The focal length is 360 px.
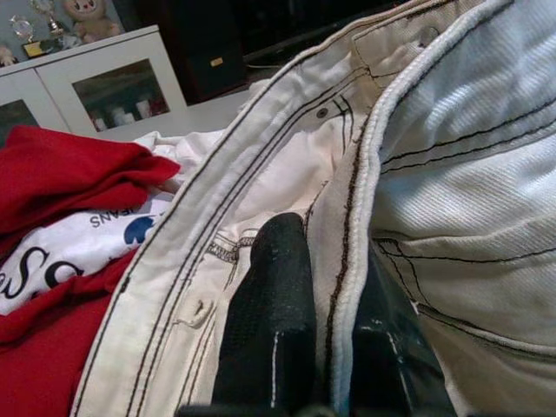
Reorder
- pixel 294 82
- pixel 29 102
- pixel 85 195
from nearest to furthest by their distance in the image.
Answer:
1. pixel 294 82
2. pixel 85 195
3. pixel 29 102

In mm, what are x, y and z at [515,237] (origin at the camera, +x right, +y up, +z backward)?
(52, -4, -77)

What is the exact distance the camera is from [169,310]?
20.1 centimetres

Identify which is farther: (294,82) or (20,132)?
(20,132)

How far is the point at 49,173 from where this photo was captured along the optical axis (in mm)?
246

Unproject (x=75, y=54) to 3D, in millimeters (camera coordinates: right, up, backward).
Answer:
(-555, 444, -946)

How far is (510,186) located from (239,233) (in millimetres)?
156

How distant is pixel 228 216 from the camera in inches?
8.55

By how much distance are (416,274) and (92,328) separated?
208 mm

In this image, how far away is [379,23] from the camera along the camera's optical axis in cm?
17.1

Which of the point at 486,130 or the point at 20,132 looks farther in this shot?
the point at 20,132

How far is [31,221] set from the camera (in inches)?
9.79

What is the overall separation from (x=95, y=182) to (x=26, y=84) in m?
0.888

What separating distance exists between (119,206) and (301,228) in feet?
0.727

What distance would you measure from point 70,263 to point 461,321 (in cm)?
24.5

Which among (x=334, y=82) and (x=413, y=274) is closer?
(x=413, y=274)

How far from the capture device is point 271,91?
7.79 inches

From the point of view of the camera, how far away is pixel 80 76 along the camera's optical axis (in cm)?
96.9

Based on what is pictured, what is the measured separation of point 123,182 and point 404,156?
239 mm

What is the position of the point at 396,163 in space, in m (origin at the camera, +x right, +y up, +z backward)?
(0.026, 0.012, -0.079)

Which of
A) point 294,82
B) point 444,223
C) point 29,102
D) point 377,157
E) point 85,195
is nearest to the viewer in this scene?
point 377,157

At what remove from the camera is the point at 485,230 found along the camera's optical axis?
7.9cm

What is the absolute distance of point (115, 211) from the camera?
10.51 inches
